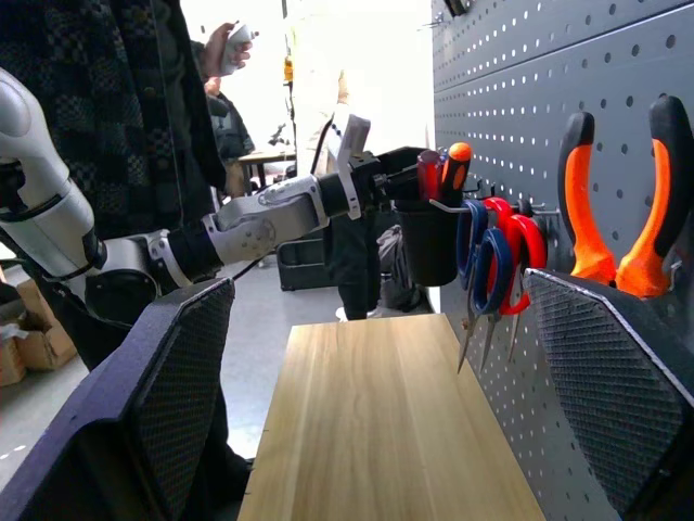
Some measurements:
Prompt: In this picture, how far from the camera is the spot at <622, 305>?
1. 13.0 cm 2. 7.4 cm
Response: 2. 7.4 cm

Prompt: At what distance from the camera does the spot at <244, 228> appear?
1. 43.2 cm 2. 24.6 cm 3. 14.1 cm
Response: 1. 43.2 cm

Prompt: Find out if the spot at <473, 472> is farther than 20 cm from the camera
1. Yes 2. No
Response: 1. Yes

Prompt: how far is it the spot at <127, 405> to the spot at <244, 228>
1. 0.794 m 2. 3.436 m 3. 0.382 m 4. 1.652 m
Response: 3. 0.382 m

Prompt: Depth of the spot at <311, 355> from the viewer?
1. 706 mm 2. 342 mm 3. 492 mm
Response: 1. 706 mm

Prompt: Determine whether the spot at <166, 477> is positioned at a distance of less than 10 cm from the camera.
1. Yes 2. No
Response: 1. Yes

